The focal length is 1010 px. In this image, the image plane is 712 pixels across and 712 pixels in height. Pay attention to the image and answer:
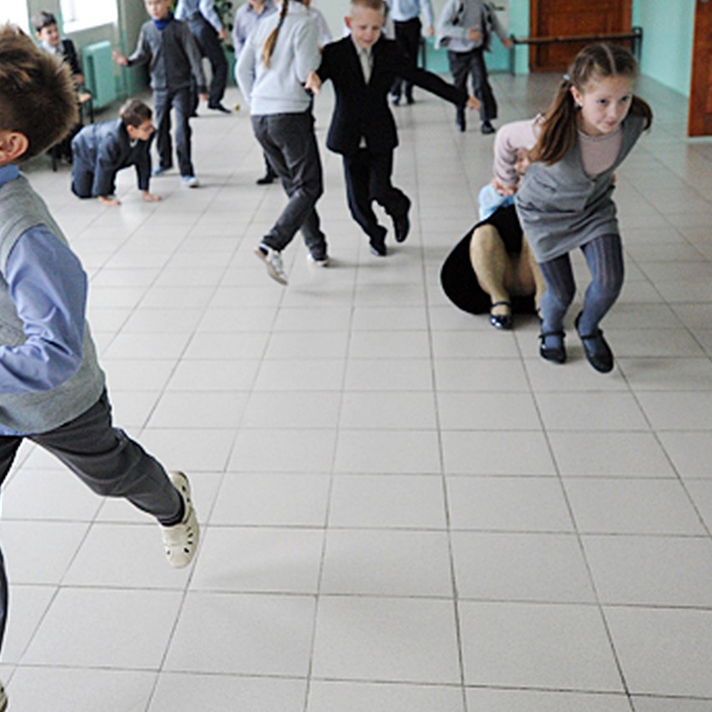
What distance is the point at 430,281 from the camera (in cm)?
487

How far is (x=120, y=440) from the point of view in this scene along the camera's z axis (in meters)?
2.21

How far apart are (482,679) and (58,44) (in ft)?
21.5

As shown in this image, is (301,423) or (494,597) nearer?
(494,597)

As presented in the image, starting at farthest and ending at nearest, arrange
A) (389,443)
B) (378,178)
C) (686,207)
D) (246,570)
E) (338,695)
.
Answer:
(686,207)
(378,178)
(389,443)
(246,570)
(338,695)

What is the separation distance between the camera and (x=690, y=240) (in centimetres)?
535

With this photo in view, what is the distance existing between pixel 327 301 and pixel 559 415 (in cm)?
153

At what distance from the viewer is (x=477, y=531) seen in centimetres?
278

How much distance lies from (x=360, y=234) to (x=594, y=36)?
25.8 feet

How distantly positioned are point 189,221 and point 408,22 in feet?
16.7

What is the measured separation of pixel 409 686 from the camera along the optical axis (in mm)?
2203

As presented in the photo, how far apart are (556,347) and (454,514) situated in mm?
1226

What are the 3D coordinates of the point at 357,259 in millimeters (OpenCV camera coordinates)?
(8, -507, 5284)

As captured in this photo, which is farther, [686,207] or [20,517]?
[686,207]

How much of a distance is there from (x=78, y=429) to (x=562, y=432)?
1792mm

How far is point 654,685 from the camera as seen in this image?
7.19 feet

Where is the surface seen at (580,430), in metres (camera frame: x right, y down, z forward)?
(0.73, 0.24, 3.35)

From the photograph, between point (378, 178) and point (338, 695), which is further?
point (378, 178)

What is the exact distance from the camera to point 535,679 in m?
2.22

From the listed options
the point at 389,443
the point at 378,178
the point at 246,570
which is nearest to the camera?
the point at 246,570

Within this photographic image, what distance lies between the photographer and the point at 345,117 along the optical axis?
190 inches

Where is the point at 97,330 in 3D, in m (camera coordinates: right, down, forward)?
(-1.13, -0.11, 4.38)

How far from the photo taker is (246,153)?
26.9ft
